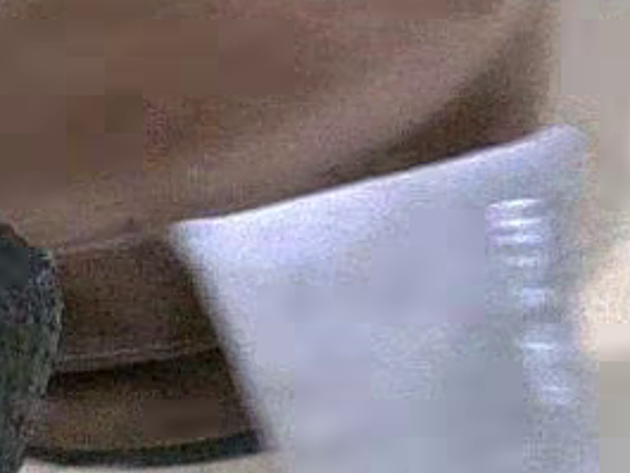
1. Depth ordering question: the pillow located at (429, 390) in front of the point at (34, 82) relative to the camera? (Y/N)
Y
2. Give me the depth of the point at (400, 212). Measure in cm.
66.9 cm
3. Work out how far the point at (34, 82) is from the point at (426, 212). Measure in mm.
356 mm
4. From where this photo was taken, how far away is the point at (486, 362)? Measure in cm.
66.4 cm
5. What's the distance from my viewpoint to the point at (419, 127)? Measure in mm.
756 mm
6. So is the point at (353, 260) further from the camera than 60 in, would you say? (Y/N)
N
